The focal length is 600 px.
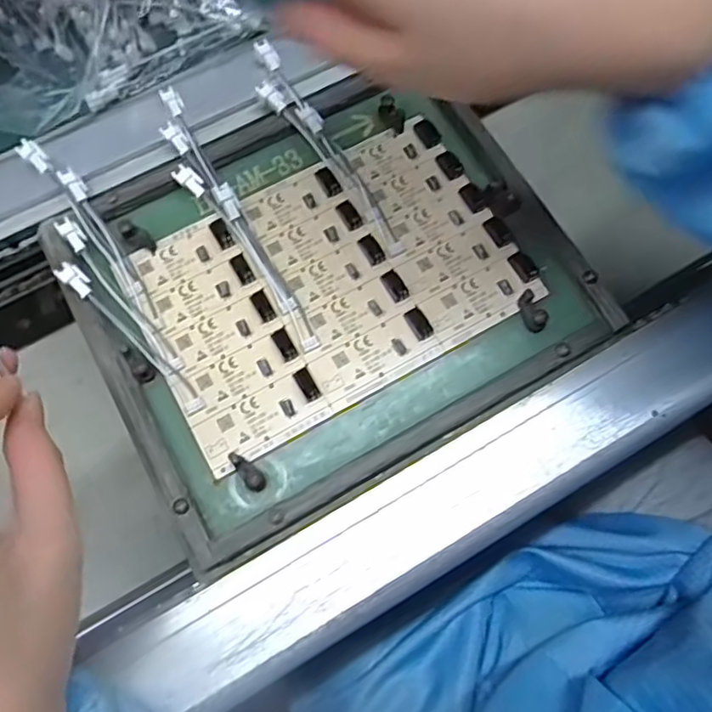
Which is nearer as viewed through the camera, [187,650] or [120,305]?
[187,650]

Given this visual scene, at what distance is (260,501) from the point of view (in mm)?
286

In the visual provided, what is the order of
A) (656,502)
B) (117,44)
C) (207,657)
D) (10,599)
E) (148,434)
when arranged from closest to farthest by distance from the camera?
1. (10,599)
2. (207,657)
3. (148,434)
4. (117,44)
5. (656,502)

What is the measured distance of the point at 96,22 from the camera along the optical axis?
341 mm

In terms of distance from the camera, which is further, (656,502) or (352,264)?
(656,502)

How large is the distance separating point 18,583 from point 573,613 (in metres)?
0.43

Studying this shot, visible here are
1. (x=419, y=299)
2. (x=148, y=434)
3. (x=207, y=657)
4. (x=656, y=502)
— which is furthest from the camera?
(x=656, y=502)

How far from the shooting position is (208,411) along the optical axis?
0.982 ft

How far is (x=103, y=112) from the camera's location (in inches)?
13.69

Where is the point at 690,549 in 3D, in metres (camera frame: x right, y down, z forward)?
(0.246, 0.142, 0.445)

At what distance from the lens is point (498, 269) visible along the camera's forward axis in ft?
1.06

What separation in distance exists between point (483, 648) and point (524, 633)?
0.122 feet

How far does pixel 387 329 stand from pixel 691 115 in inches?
6.44

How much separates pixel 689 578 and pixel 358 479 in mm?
292

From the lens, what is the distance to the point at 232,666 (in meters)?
0.26

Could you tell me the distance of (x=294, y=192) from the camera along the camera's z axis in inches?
13.13

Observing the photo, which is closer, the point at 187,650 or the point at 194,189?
the point at 187,650

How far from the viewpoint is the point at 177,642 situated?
259 millimetres

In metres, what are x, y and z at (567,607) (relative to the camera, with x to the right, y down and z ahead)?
(0.171, 0.204, 0.489)

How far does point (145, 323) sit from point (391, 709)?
0.35 m

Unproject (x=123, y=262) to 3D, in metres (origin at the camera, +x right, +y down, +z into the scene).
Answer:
(-0.122, -0.049, 0.317)

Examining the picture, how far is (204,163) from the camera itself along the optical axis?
0.33 metres

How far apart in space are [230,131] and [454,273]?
0.15m
